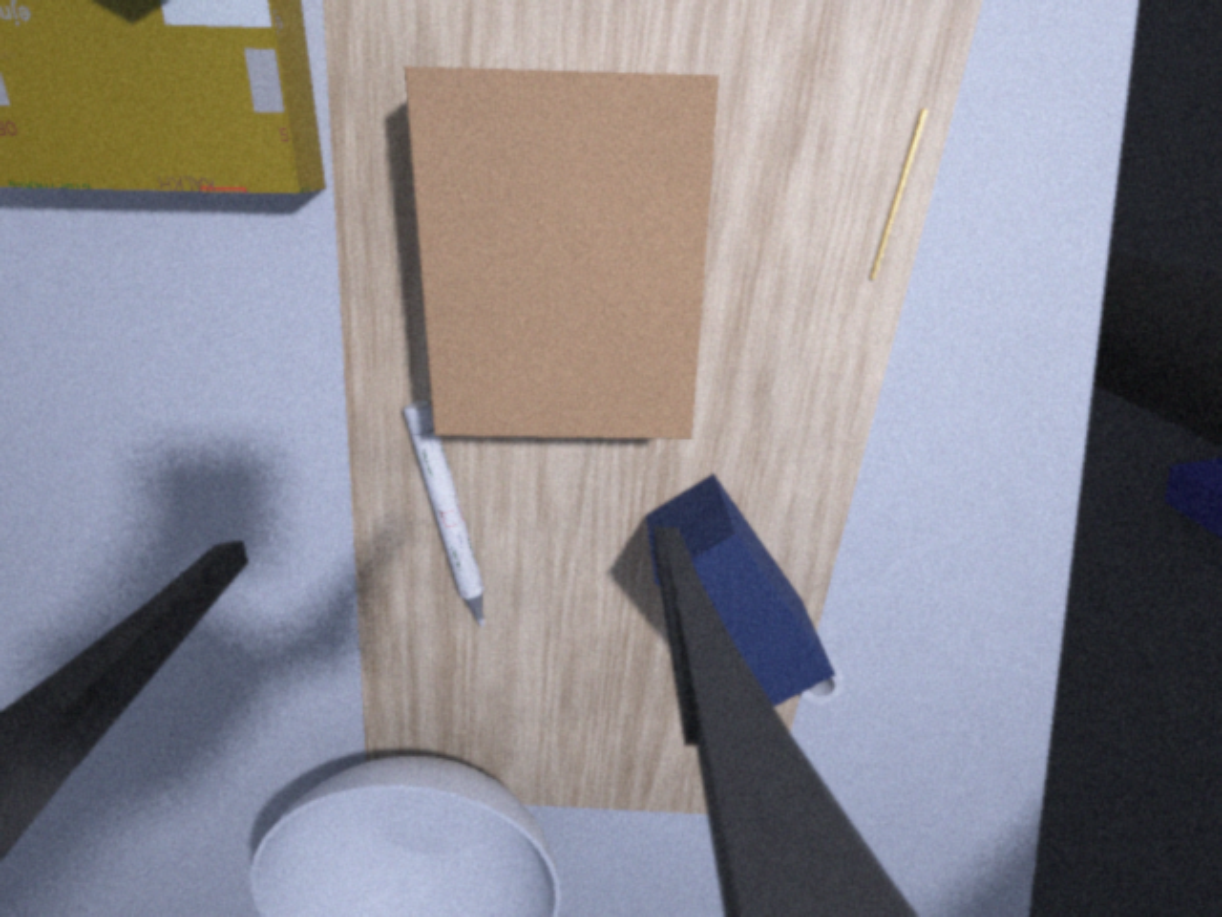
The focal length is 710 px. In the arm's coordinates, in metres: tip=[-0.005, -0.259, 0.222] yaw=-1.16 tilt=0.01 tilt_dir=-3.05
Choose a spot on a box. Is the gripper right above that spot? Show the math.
Box: at (562, 247)
Spot straight below the gripper: (542, 288)
Gap right in the image ~ 0.009 m
Gap up in the image ~ 0.016 m
Image right, in the arm's axes = (cos(yaw), sin(yaw)) = (cos(-1.16), sin(-1.16)) = (0.399, -0.917)
Image up, in the arm's axes = (-sin(yaw), cos(yaw)) = (0.917, 0.399)
Move = gap right * image right + gap up * image up = 0.009 * (0.399, -0.917) + 0.016 * (0.917, 0.399) = (0.018, -0.002) m
Goal = tip + move = (-0.005, -0.259) + (0.018, -0.002) = (0.013, -0.261) m
Length of the move = sqrt(0.018**2 + (-0.002)**2) = 0.018 m
Lined up (within 0.02 m)? 0.018 < 0.02, so yes
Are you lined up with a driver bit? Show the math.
Driver bit: at (898, 191)
Spot straight below the gripper: (542, 288)
Gap right in the image ~ 0.167 m
Gap up in the image ~ 0.030 m
Image right, in the arm's axes = (cos(yaw), sin(yaw)) = (cos(-1.16), sin(-1.16)) = (0.399, -0.917)
Image up, in the arm's axes = (-sin(yaw), cos(yaw)) = (0.917, 0.399)
Move = gap right * image right + gap up * image up = 0.167 * (0.399, -0.917) + 0.030 * (0.917, 0.399) = (0.094, -0.141) m
Goal = tip + move = (-0.005, -0.259) + (0.094, -0.141) = (0.089, -0.400) m
Length of the move = sqrt(0.094**2 + (-0.141)**2) = 0.169 m
Lined up (within 0.02 m)? 0.169 >= 0.02, so no
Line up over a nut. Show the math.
Nut: at (827, 688)
Spot straight below the gripper: (542, 288)
Gap right in the image ~ 0.160 m
Gap up in the image ~ -0.265 m
Image right, in the arm's axes = (cos(yaw), sin(yaw)) = (cos(-1.16), sin(-1.16)) = (0.399, -0.917)
Image up, in the arm's axes = (-sin(yaw), cos(yaw)) = (0.917, 0.399)
Move = gap right * image right + gap up * image up = 0.160 * (0.399, -0.917) + (-0.265) * (0.917, 0.399) = (-0.179, -0.252) m
Goal = tip + move = (-0.005, -0.259) + (-0.179, -0.252) = (-0.184, -0.511) m
Length of the move = sqrt((-0.179)**2 + (-0.252)**2) = 0.309 m
Lined up already (within 0.02 m)? 0.309 >= 0.02, so no
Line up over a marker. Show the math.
Marker: at (445, 505)
Spot straight below the gripper: (542, 288)
Gap right in the image ~ -0.063 m
Gap up in the image ~ -0.123 m
Image right, in the arm's axes = (cos(yaw), sin(yaw)) = (cos(-1.16), sin(-1.16)) = (0.399, -0.917)
Image up, in the arm's axes = (-sin(yaw), cos(yaw)) = (0.917, 0.399)
Move = gap right * image right + gap up * image up = -0.063 * (0.399, -0.917) + (-0.123) * (0.917, 0.399) = (-0.138, 0.009) m
Goal = tip + move = (-0.005, -0.259) + (-0.138, 0.009) = (-0.143, -0.250) m
Length of the move = sqrt((-0.138)**2 + 0.009**2) = 0.138 m
Lined up already (within 0.02 m)? 0.138 >= 0.02, so no
